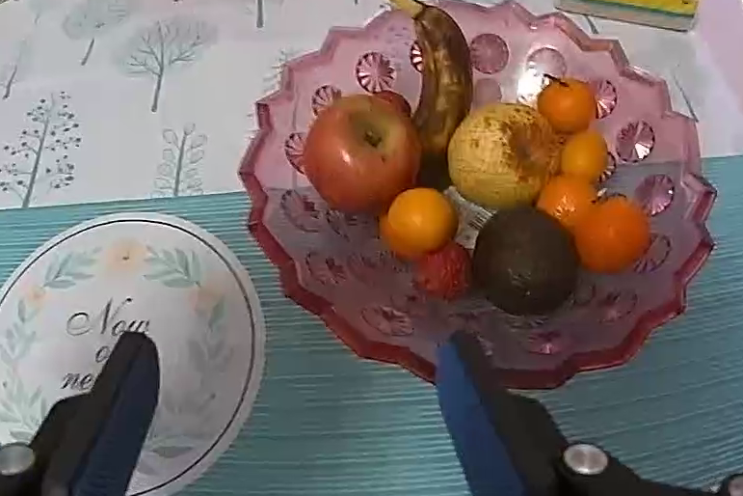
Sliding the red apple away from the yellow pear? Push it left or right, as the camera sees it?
left
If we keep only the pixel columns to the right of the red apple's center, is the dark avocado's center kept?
yes
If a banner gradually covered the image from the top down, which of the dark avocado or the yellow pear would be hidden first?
the yellow pear
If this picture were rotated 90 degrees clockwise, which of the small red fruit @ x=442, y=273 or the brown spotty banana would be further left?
the small red fruit
